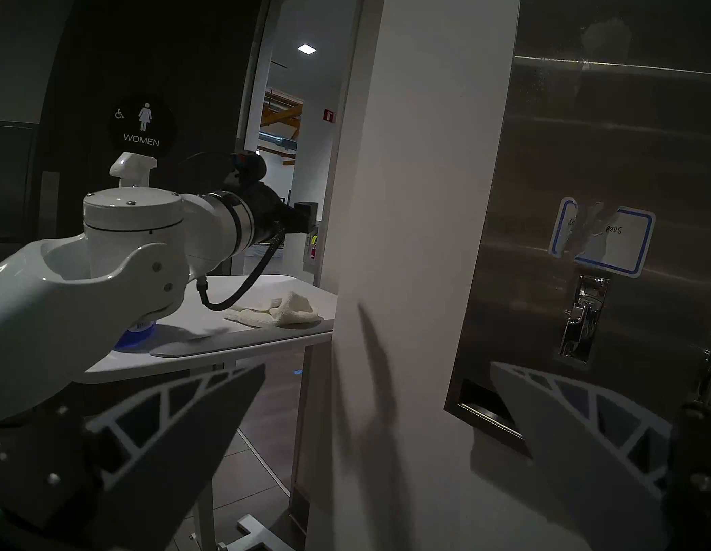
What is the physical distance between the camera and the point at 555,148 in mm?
287

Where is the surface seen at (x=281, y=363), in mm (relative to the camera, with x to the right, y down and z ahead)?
(-624, 732, 2755)

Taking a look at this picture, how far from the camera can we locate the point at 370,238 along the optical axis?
0.556 metres

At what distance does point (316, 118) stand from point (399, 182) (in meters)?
3.795

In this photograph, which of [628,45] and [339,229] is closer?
[628,45]

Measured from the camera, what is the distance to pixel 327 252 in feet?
3.674

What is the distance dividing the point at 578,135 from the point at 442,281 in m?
0.240

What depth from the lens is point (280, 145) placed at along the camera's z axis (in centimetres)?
470.6

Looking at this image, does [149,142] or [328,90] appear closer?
[149,142]

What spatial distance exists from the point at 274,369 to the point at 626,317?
263.9 centimetres

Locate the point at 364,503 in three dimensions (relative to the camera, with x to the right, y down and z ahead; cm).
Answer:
(1.3, 41.2, 55.7)

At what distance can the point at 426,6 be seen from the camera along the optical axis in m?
0.472

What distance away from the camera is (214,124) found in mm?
1623

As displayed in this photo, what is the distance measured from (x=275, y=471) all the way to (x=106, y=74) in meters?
1.971

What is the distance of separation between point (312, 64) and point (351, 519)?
3590 mm

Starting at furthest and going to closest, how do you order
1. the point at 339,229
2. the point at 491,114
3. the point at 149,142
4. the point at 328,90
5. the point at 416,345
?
the point at 328,90
the point at 149,142
the point at 339,229
the point at 416,345
the point at 491,114

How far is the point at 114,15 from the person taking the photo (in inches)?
45.73

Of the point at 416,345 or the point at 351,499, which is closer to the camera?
the point at 416,345

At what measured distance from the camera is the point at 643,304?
23.4cm

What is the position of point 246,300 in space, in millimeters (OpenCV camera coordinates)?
(-248, 56, 752)

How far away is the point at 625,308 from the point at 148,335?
0.613m

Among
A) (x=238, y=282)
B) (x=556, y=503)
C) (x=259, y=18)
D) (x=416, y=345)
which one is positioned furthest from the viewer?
(x=259, y=18)

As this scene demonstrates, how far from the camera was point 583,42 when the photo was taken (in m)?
0.260
